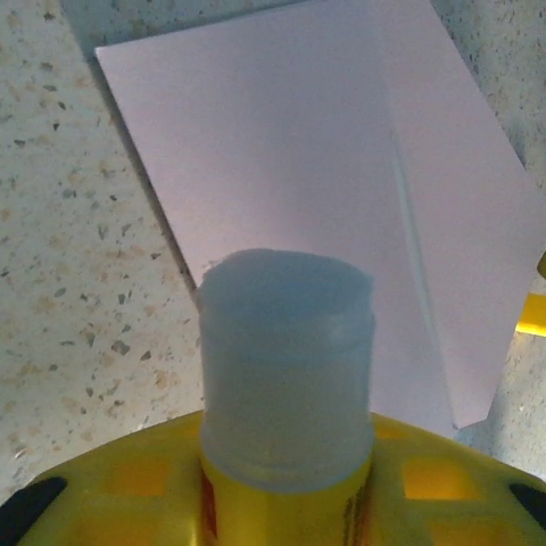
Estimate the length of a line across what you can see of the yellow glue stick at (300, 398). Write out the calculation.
Real size ≈ 2.3 cm
Edge pixels: (205, 398), (367, 398)
Size in the image = 367 − 205 = 162 px
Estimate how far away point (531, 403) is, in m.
0.325
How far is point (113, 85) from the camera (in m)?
0.105
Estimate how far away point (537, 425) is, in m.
0.340
